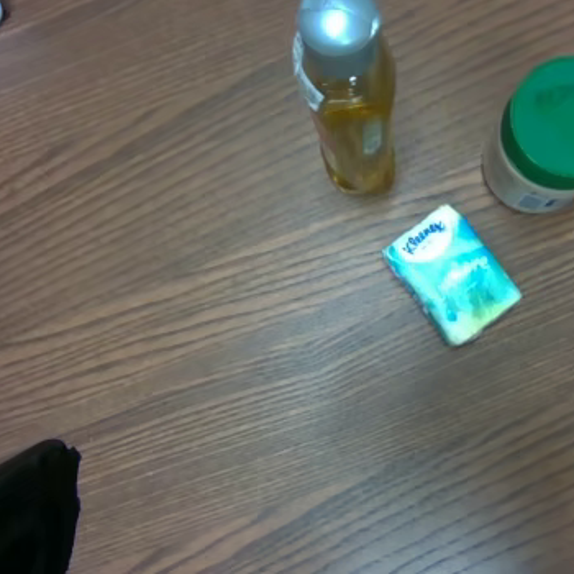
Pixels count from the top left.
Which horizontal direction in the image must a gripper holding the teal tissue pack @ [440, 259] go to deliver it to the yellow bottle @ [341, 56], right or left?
left
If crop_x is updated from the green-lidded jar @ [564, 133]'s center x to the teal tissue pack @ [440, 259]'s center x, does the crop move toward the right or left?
left
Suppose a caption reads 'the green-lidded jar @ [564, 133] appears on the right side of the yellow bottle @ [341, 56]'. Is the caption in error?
no
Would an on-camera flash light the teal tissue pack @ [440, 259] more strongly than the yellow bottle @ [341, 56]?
no
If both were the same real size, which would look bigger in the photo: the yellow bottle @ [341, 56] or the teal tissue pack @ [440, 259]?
the yellow bottle
